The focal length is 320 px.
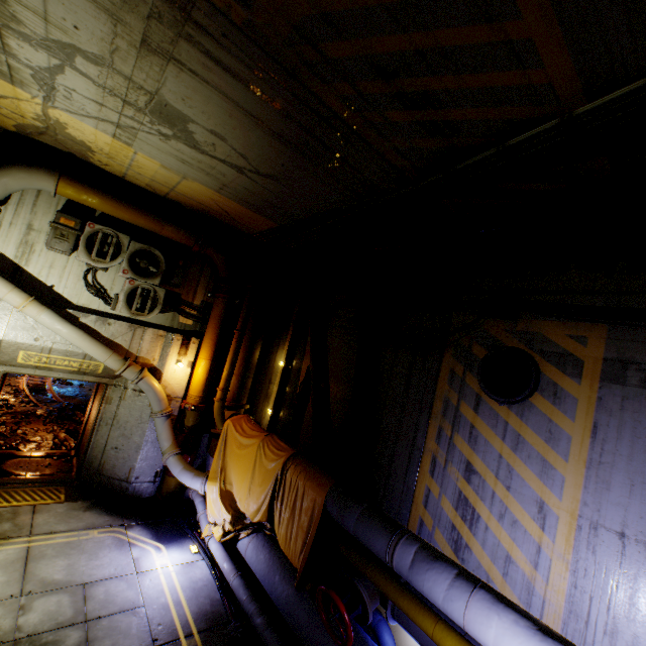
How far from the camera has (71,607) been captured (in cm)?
468

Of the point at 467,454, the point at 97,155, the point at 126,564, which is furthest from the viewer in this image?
the point at 97,155

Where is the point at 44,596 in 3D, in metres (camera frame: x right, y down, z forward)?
(-4.08, 4.01, 4.74)

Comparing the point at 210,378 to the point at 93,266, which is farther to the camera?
the point at 210,378

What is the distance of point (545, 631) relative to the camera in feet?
9.75

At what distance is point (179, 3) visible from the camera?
9.64ft

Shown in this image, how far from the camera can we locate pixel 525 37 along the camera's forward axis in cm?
252

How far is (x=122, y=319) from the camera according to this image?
25.4 feet

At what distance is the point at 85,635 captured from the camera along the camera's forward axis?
433cm

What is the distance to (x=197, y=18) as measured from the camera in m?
3.04

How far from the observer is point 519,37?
2.53 metres

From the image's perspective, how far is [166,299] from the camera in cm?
827

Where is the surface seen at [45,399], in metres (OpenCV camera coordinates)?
(-10.76, 2.96, 12.54)

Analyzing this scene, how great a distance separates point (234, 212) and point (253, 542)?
700 cm

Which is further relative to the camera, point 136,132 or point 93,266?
point 93,266

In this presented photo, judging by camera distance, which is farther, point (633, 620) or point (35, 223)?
point (35, 223)

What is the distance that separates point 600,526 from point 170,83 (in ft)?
23.6

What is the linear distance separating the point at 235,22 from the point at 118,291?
6489mm

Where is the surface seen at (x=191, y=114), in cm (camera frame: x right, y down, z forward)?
(-181, -287, 445)

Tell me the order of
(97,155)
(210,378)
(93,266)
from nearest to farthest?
(97,155)
(93,266)
(210,378)

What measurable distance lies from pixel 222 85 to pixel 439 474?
20.1ft

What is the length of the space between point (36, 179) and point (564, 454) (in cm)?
974

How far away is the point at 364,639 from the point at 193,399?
599 cm
